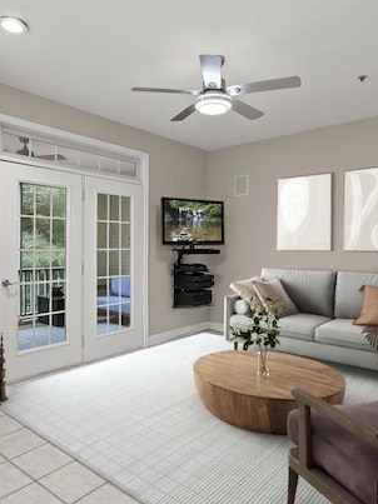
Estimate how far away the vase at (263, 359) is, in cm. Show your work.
Opposite edges: (263, 345), (263, 377)
Physical span ≈ 24.2 cm
Apparent span = 377 - 345 = 32 px
Focal length ≈ 360 px
Distance = focal length × physical span / apparent span = 360 × 24.2 / 32 = 272.2 cm
